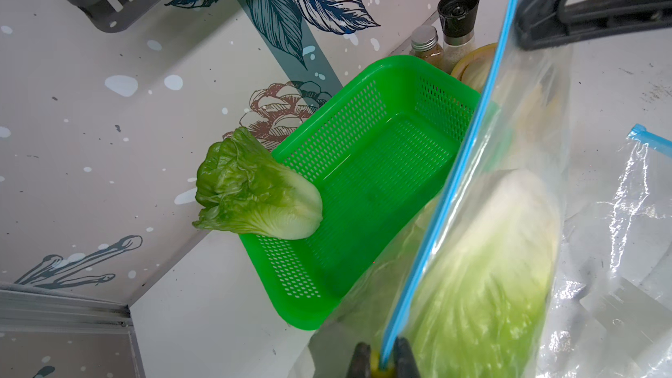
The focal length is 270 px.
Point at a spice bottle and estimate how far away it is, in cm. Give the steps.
Pixel: (425, 47)
Edges: (411, 46), (441, 46)
Apparent size = 441 - 411 = 30 px
True size ≈ 5.1 cm
Distance = focal length * true size / apparent size = 270 * 5.1 / 30 = 45.9 cm
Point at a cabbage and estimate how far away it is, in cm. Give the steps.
Pixel: (254, 197)
Edges: (254, 233), (265, 149)
Apparent size = sqrt((265 - 254)^2 + (233 - 149)^2) = 85 px
True size ≈ 10.9 cm
Distance = focal length * true size / apparent size = 270 * 10.9 / 85 = 34.6 cm
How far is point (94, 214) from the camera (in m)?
0.445
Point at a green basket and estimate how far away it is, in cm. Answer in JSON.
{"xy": [374, 148], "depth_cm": 50.7}
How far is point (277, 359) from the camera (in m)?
0.405
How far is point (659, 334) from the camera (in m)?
0.283
